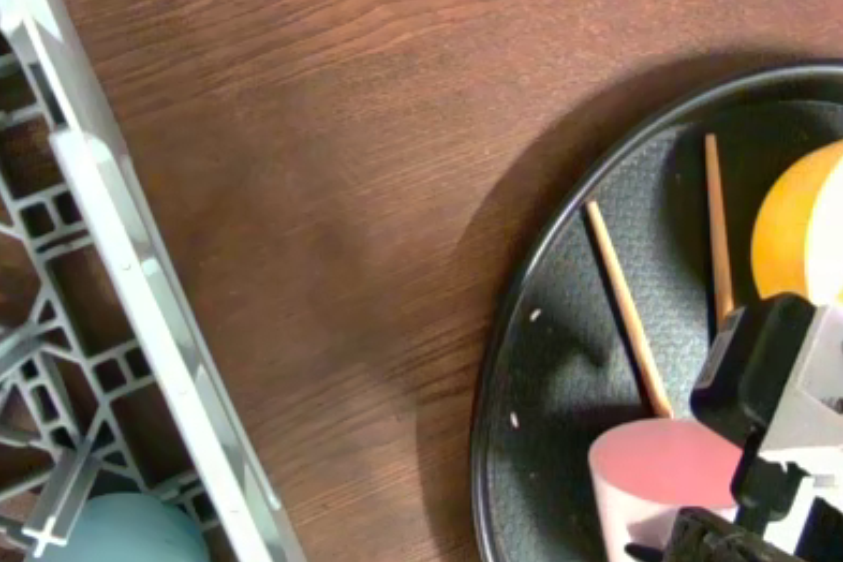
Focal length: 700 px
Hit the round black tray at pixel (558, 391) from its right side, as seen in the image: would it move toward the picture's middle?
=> yes
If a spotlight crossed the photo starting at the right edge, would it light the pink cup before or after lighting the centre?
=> before
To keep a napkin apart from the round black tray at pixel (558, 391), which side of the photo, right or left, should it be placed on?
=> left
